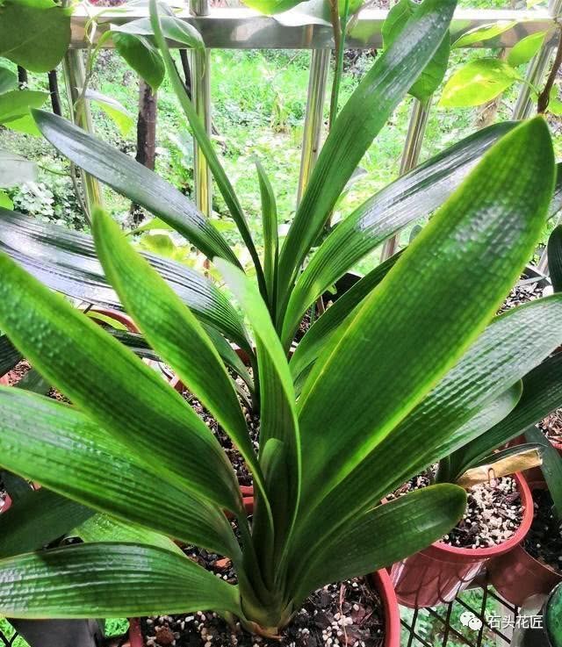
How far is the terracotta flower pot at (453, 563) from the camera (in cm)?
76.9
